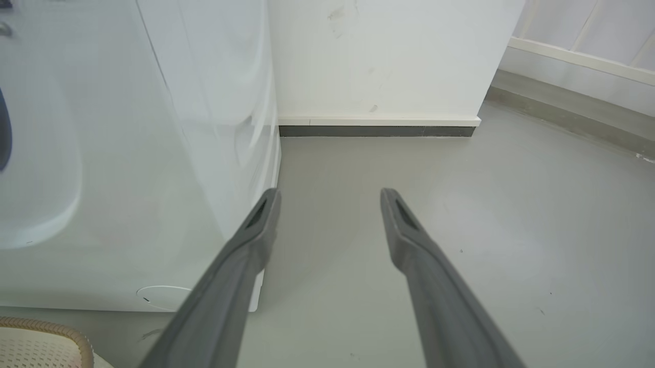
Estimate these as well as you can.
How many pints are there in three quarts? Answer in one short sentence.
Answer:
There are six pints in three quarts.
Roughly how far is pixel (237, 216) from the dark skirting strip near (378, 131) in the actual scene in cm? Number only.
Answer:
66.4
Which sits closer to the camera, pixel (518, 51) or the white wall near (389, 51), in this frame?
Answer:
white wall near (389, 51)
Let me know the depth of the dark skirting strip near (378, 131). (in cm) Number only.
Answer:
87.2
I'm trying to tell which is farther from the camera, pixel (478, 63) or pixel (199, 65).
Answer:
pixel (478, 63)
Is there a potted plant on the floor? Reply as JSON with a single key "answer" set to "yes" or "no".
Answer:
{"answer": "no"}
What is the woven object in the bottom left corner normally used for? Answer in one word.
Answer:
Storage
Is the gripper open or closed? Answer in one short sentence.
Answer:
The gripper is open.
